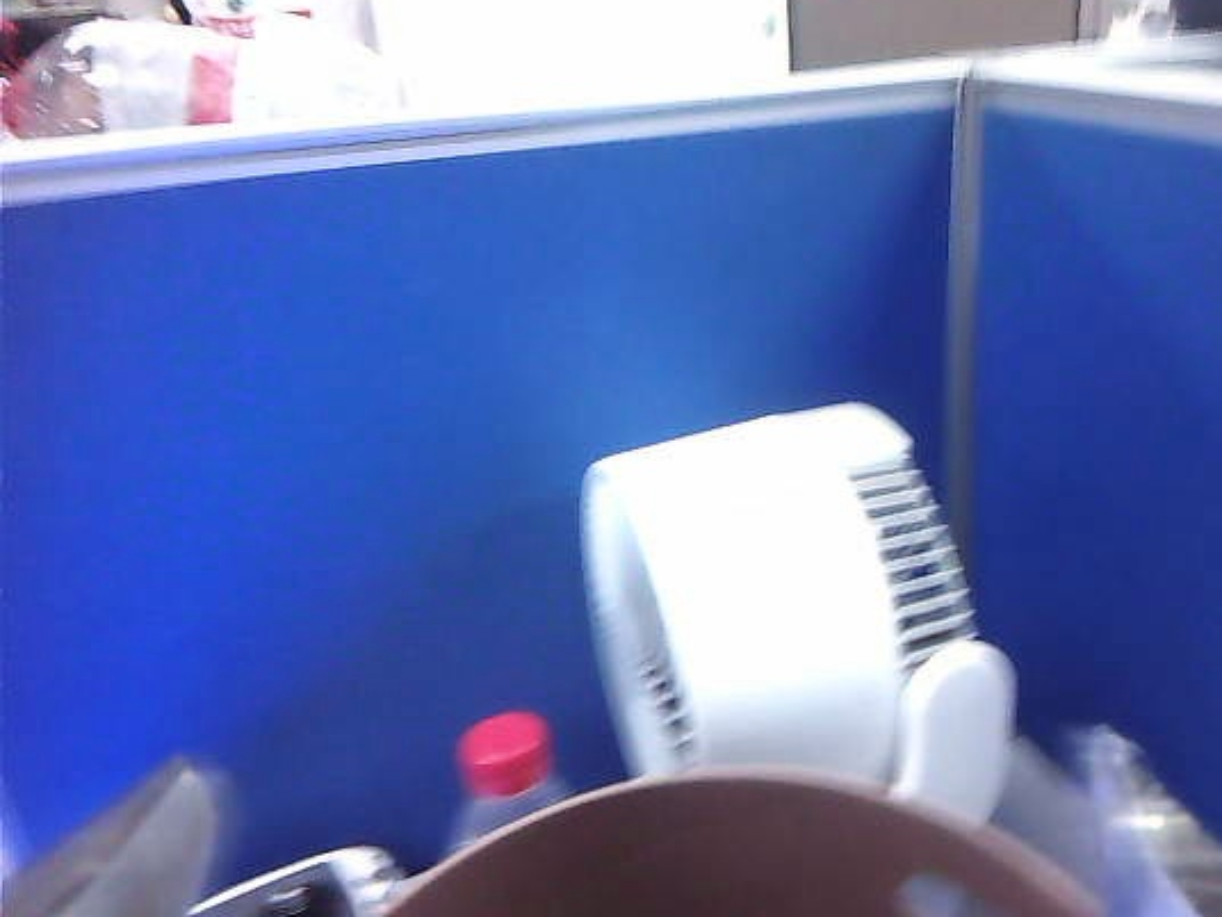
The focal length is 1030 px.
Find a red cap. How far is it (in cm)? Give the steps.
Location: (504, 756)
Opposite edges: (503, 715), (503, 794)
Apparent size = 794 − 715 = 79 px
Real size ≈ 3.1 cm
Distance = focal length × real size ÷ apparent size = 1030 × 3.1 ÷ 79 = 40.4 cm
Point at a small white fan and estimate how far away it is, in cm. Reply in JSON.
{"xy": [778, 591], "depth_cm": 45.5}
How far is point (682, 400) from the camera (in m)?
0.635
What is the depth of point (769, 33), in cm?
191.8
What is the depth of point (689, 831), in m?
0.288
